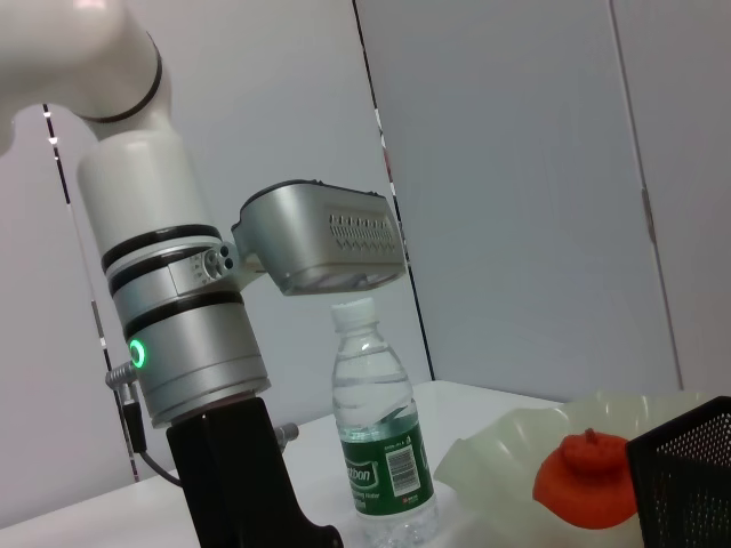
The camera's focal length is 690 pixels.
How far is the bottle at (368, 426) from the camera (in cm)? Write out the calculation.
True size ≈ 5.7 cm
Edges: (340, 433), (417, 416)
Size in the image = √((417 − 340)² + (433 − 416)²) = 79 px
Depth = focal length × true size ÷ size in the image = 690 × 5.7 ÷ 79 = 49.8 cm
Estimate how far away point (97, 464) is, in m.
0.805
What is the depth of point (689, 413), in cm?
33.5
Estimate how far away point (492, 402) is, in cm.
80.8
